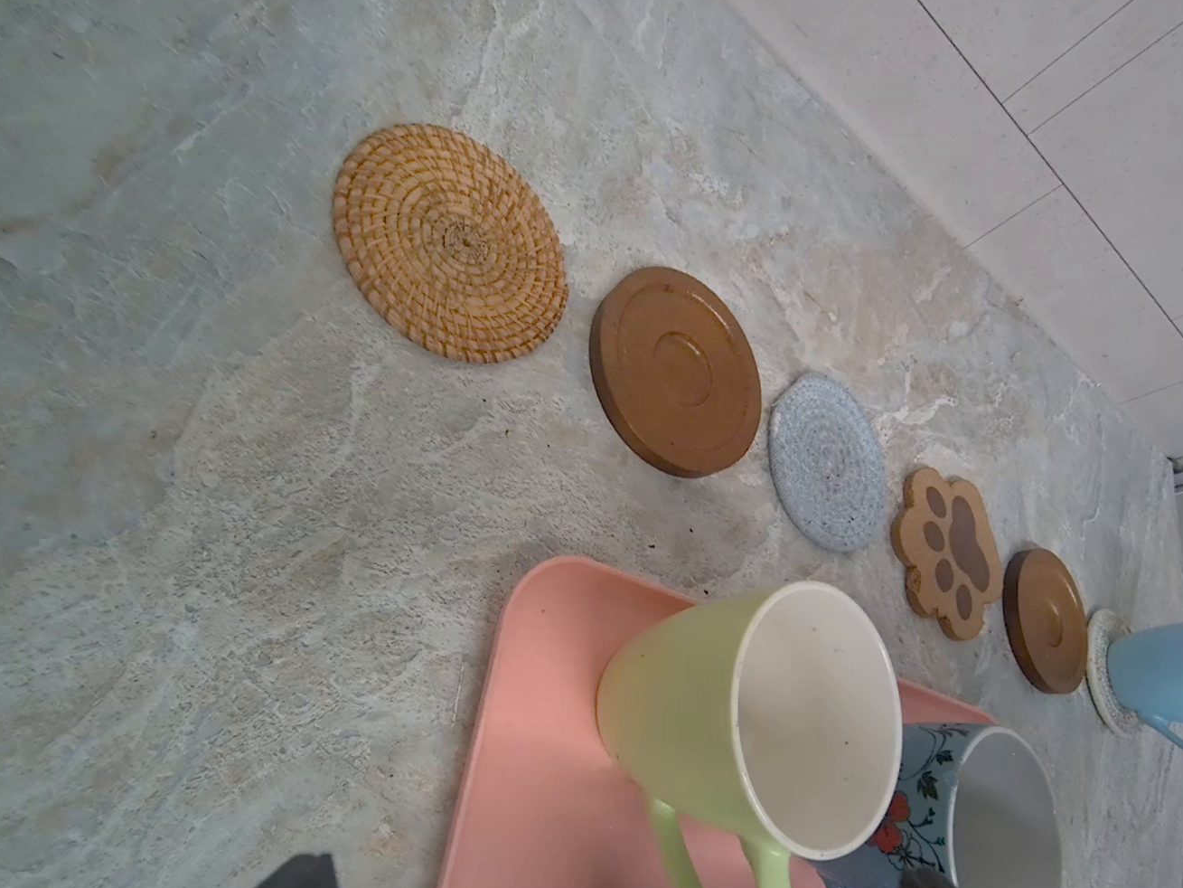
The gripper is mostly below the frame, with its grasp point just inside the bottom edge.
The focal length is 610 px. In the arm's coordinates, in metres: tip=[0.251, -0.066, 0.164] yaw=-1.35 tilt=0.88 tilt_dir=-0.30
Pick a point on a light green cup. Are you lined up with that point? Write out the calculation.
Light green cup: at (764, 674)
Spot straight below the gripper: (385, 788)
Offset right in the image ≈ 0.137 m
Offset up in the image ≈ 0.038 m
Image right, in the arm's axes = (cos(yaw), sin(yaw)) = (cos(-1.35), sin(-1.35)) = (0.219, -0.976)
Image up, in the arm's axes = (-sin(yaw), cos(yaw)) = (0.976, 0.219)
Move = offset right × image right + offset up × image up = 0.137 × (0.219, -0.976) + 0.038 × (0.976, 0.219) = (0.067, -0.125) m
Goal = tip + move = (0.251, -0.066) + (0.067, -0.125) = (0.318, -0.191) m
Length of the move = √(0.067² + (-0.125)²) = 0.142 m
Lined up (within 0.02 m)? 0.142 ≥ 0.02, so no
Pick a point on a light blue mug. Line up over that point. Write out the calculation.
Light blue mug: at (974, 790)
Spot straight below the gripper: (385, 788)
Offset right in the image ≈ 0.222 m
Offset up in the image ≈ -0.007 m
Image right, in the arm's axes = (cos(yaw), sin(yaw)) = (cos(-1.35), sin(-1.35)) = (0.219, -0.976)
Image up, in the arm's axes = (-sin(yaw), cos(yaw)) = (0.976, 0.219)
Move = offset right × image right + offset up × image up = 0.222 × (0.219, -0.976) + (-0.007) × (0.976, 0.219) = (0.042, -0.218) m
Goal = tip + move = (0.251, -0.066) + (0.042, -0.218) = (0.293, -0.284) m
Length of the move = √(0.042² + (-0.218)²) = 0.222 m
Lined up to begin with (within 0.02 m)? 0.222 ≥ 0.02, so no
